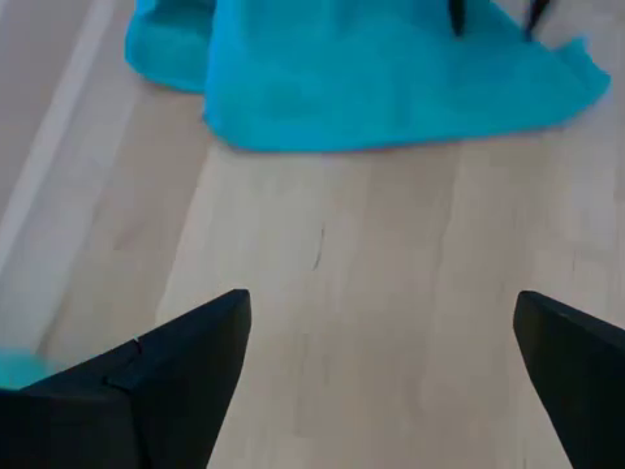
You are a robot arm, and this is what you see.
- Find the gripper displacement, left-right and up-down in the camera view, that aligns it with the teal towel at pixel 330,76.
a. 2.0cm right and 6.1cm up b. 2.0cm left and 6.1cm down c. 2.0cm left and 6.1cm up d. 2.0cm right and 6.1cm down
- c.
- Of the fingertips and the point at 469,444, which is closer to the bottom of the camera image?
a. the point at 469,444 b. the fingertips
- a.
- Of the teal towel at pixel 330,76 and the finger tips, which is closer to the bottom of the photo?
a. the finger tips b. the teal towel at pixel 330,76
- a.
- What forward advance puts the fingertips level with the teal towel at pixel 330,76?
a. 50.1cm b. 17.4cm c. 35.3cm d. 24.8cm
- b.
